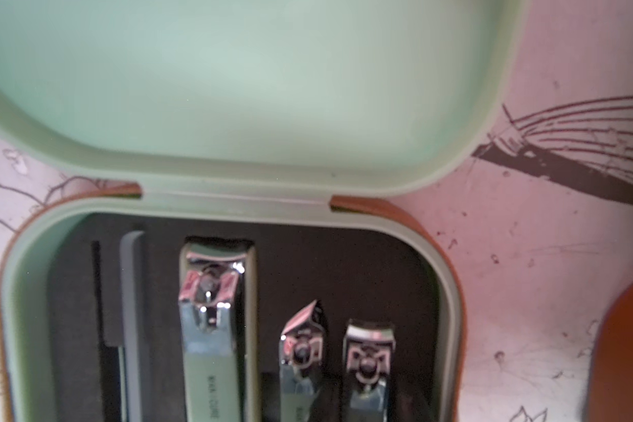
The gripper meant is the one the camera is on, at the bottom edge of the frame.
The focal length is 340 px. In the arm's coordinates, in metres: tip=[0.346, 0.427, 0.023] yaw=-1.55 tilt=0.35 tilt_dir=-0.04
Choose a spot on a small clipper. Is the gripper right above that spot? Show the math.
Small clipper: pixel (365, 356)
Where the gripper would land: (369, 395)
Error right in the image ≈ -0.002 m
Error up in the image ≈ 0.014 m
Image right, in the arm's axes = (cos(yaw), sin(yaw)) = (cos(-1.55), sin(-1.55)) = (0.021, -1.000)
Image up, in the arm's axes = (-sin(yaw), cos(yaw)) = (1.000, 0.021)
Move = error right × image right + error up × image up = -0.002 × (0.021, -1.000) + 0.014 × (1.000, 0.021) = (0.014, 0.002) m
Target = tip + move = (0.346, 0.427) + (0.014, 0.002) = (0.360, 0.429) m
Length of the move = √(0.014² + 0.002²) = 0.014 m
Lined up (within 0.02 m)? 0.014 < 0.02, so yes
